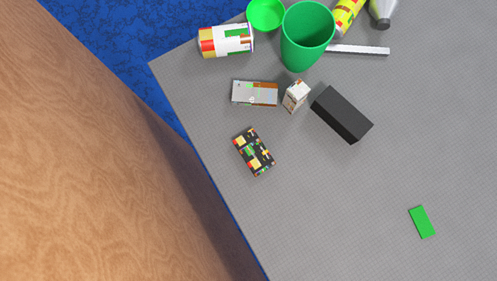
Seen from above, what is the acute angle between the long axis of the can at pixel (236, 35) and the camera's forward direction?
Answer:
83°
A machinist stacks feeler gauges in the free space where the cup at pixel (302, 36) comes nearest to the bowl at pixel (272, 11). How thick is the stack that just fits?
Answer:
0.046 metres
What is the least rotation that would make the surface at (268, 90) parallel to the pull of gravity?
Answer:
90°
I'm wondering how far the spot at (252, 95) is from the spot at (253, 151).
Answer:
0.123 metres
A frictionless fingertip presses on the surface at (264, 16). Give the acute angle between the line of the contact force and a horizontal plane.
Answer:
90°
